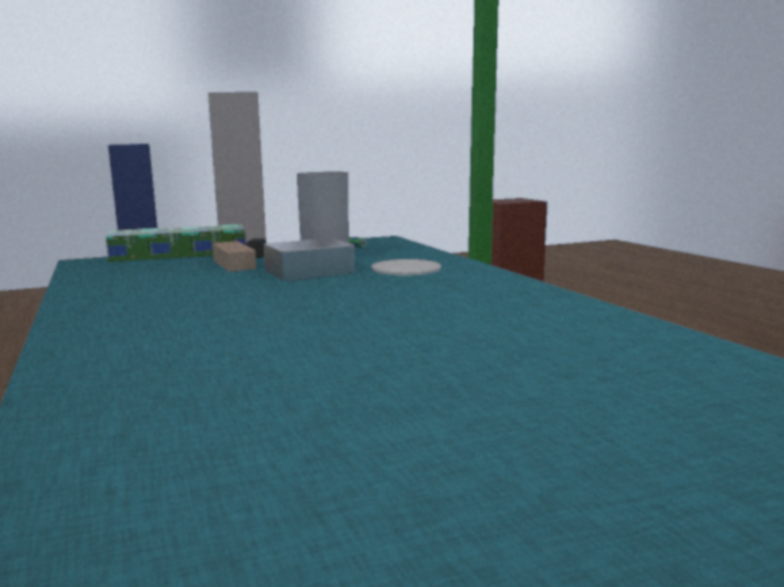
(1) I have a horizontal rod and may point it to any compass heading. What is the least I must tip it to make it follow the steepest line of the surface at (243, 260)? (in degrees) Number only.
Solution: 90
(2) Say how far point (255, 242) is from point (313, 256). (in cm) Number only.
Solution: 20.0
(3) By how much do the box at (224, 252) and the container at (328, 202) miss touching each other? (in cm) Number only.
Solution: 8.1
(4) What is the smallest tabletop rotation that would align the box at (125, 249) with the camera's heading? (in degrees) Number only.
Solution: 74
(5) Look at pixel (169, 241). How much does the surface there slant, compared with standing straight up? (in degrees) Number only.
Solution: 0
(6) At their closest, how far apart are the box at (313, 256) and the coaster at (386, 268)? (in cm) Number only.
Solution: 3.1
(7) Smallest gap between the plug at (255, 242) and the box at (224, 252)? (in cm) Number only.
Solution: 1.3
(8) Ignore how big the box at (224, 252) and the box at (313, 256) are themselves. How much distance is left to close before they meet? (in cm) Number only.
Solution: 2.6
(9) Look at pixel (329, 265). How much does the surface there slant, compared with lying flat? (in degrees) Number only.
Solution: 90
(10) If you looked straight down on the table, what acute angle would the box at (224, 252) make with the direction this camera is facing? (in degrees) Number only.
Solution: 27
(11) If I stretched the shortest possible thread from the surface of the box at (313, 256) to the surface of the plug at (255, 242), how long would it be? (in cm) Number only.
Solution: 11.0
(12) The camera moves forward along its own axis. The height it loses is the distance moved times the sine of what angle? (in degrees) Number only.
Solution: 13
